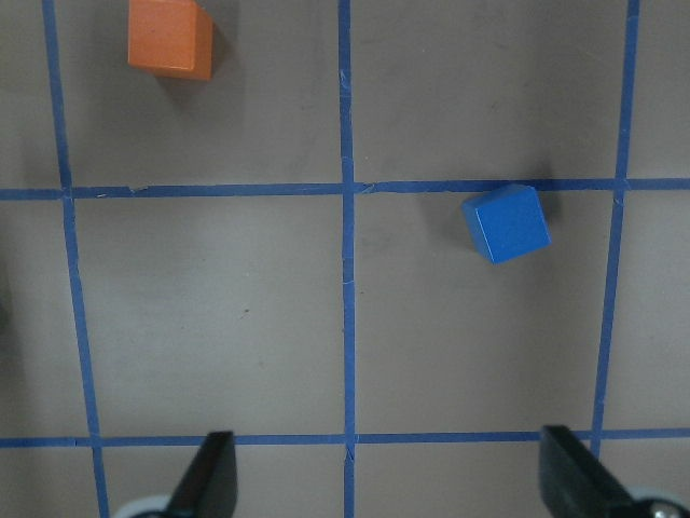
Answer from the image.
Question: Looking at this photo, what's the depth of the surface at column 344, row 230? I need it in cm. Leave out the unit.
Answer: 44.1

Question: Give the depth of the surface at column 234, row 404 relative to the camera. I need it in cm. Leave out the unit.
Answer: 47.3

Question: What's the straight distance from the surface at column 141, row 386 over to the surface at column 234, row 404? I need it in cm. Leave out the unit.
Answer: 8.8

